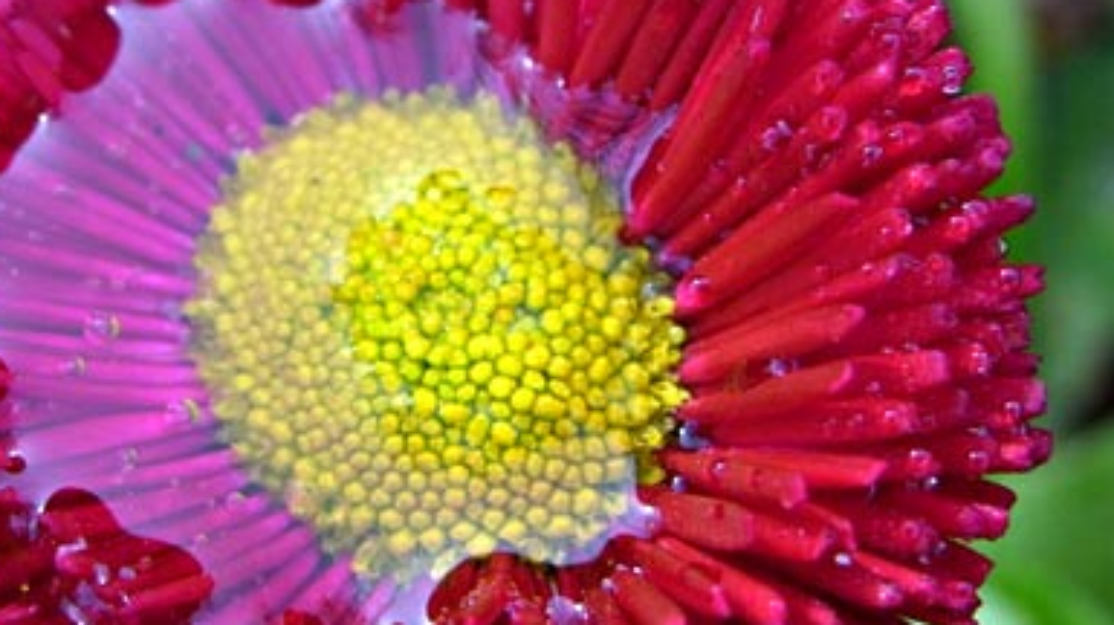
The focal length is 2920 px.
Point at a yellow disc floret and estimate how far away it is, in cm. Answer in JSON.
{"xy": [432, 334], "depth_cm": 9.5}
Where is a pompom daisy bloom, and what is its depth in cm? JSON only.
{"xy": [441, 357], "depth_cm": 9.5}
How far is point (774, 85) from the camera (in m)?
0.092
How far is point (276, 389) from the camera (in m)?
0.096
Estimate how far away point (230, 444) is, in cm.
9.6
